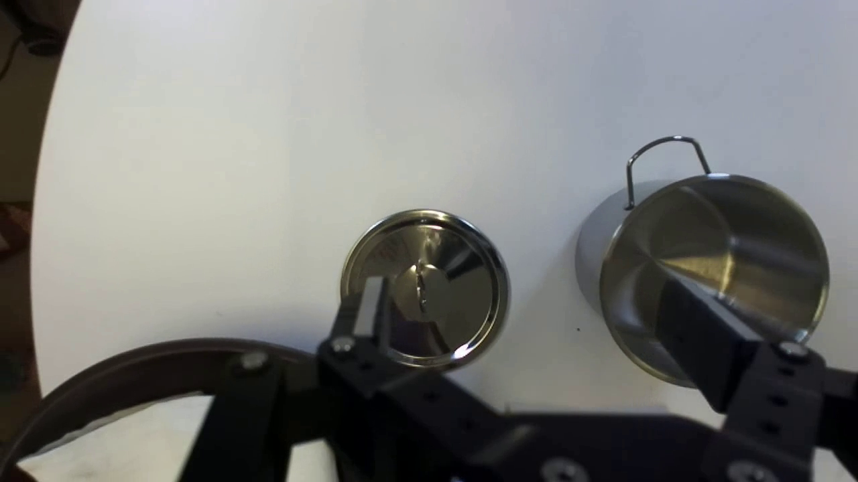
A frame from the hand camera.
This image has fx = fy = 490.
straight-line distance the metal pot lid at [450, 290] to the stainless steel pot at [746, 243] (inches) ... 6
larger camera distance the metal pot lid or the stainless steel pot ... metal pot lid
